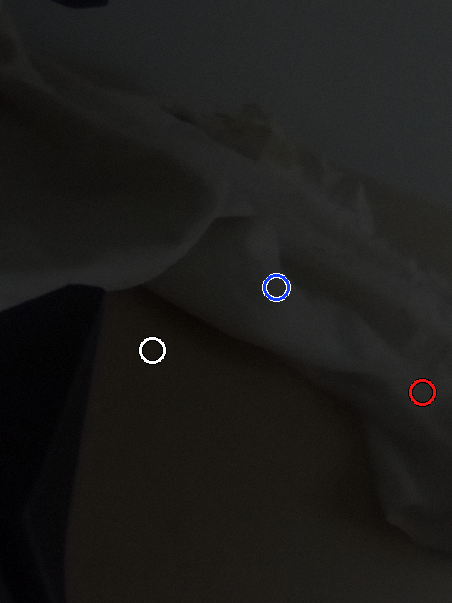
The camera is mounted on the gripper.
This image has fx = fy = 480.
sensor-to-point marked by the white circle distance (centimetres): 26
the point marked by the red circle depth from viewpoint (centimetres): 31
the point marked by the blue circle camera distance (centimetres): 30
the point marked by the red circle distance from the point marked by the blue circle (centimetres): 13
